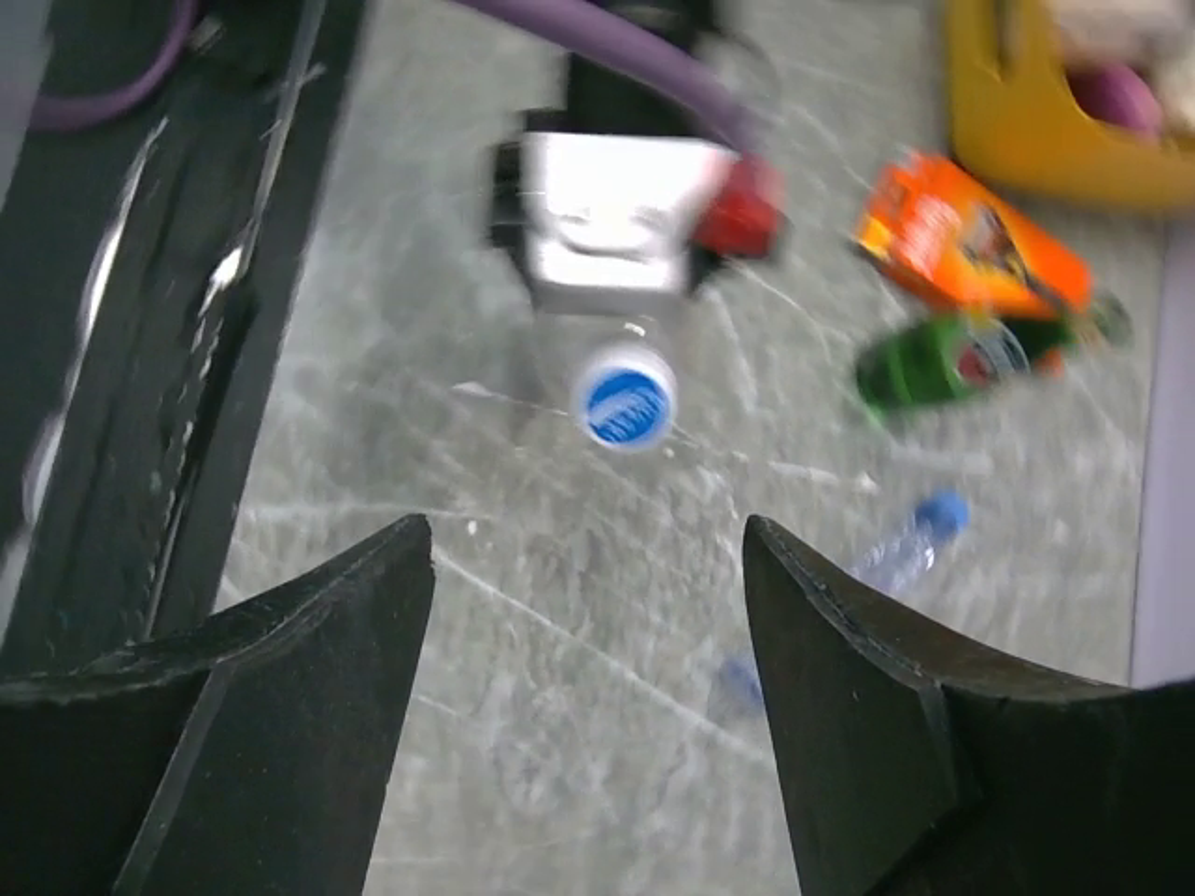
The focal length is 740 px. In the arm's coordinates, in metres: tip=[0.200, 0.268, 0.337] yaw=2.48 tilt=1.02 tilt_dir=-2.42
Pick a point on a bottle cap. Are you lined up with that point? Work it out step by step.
Bottle cap: at (624, 392)
Where the gripper would land if it went straight down: (450, 531)
Error right in the picture ≈ 0.026 m
Error up in the picture ≈ 0.041 m
Picture right, in the arm's axes = (cos(yaw), sin(yaw)) = (cos(2.48), sin(2.48)) = (-0.789, 0.614)
Picture up, in the arm's axes = (-sin(yaw), cos(yaw)) = (-0.614, -0.789)
Move = error right × picture right + error up × picture up = 0.026 × (-0.789, 0.614) + 0.041 × (-0.614, -0.789) = (-0.046, -0.016) m
Target = tip + move = (0.200, 0.268) + (-0.046, -0.016) = (0.154, 0.252) m
Length of the move = √((-0.046)² + (-0.016)²) = 0.049 m
Lined up (within 0.02 m)? 0.049 ≥ 0.02, so no
